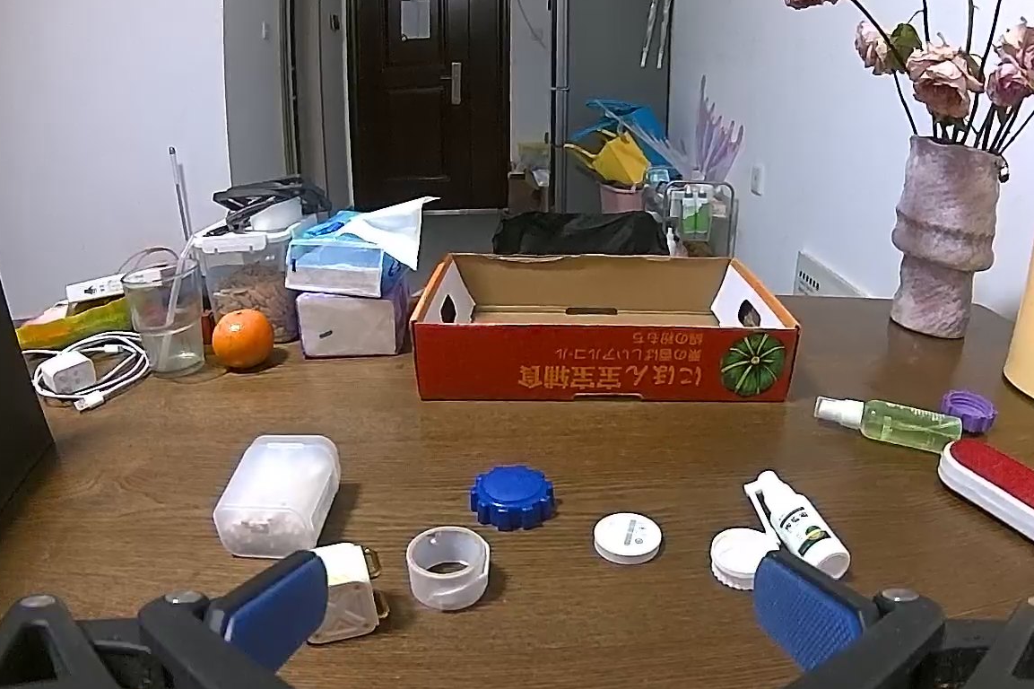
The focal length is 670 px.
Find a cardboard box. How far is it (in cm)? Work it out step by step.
Pixel: (573, 349)
Edge pixels: (412, 326), (798, 330)
Size in pixels = sqrt((798 - 412)^2 + (330 - 326)^2) = 386 px
Real size: about 31.8 cm
Distance = focal length * real size / size in pixels = 670 * 31.8 / 386 = 55.2 cm
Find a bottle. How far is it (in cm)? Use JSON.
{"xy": [887, 422], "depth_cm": 49.3}
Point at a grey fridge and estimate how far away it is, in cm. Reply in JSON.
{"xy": [598, 21], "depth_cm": 278.3}
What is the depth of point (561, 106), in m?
2.949
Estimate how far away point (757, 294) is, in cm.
64.2
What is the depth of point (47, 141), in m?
2.290
